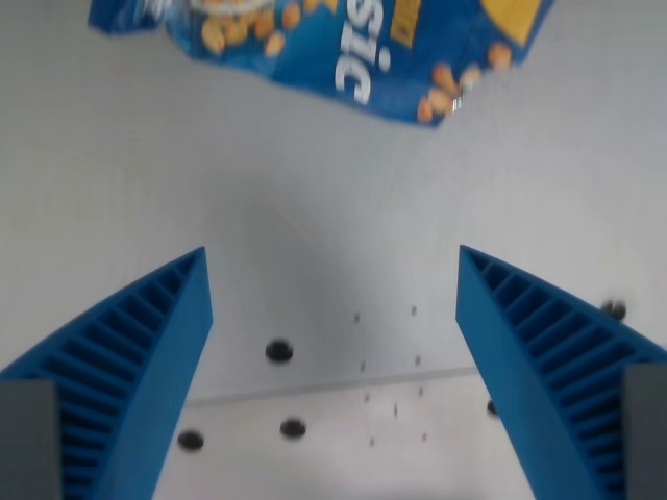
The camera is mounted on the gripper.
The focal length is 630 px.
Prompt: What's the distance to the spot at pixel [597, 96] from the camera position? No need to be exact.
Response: ~0.34 m

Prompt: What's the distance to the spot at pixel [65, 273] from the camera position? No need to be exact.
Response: ~0.38 m

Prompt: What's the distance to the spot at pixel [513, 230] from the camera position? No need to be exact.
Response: ~0.37 m

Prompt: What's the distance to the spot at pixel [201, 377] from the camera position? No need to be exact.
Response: ~0.41 m

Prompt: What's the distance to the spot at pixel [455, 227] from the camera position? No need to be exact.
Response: ~0.37 m

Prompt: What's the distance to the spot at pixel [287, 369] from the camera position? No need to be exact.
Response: ~0.41 m

